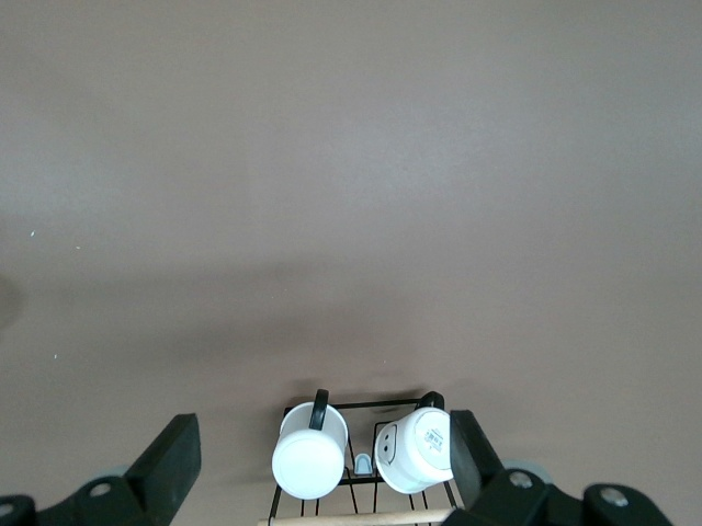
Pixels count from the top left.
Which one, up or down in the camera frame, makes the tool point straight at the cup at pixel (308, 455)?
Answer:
down
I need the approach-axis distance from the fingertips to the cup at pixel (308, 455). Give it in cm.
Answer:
32.6
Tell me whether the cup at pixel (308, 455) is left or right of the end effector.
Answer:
left
